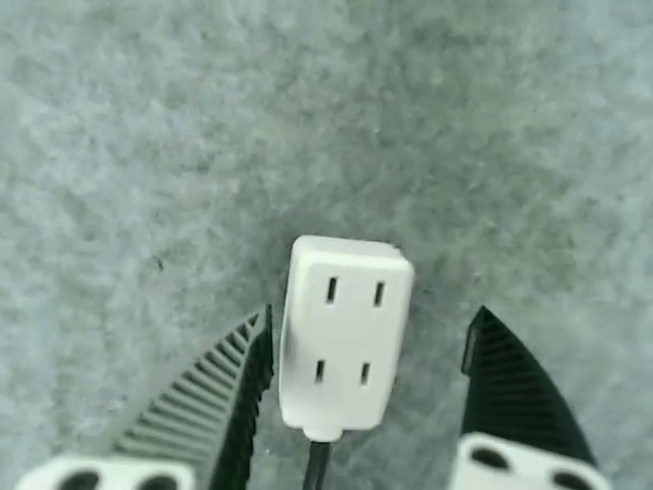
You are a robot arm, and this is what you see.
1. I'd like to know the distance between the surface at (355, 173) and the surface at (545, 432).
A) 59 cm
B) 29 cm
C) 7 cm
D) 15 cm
C)
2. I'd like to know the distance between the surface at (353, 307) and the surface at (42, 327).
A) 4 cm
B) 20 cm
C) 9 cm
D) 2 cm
C)
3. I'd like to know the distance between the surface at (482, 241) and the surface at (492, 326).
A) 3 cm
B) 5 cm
A)
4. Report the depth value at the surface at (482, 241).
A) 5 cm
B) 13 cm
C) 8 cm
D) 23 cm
B)
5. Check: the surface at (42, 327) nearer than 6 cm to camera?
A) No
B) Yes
A)
